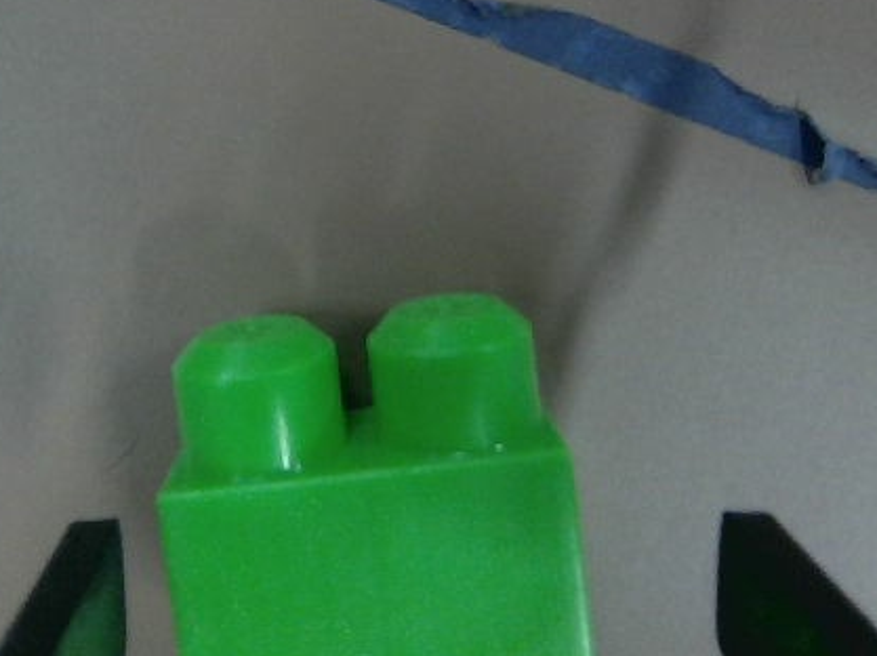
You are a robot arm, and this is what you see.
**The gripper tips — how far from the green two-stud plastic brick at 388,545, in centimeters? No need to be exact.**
approx 2 cm

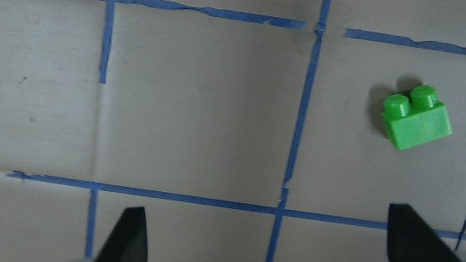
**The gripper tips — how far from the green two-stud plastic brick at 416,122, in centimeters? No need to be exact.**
approx 33 cm

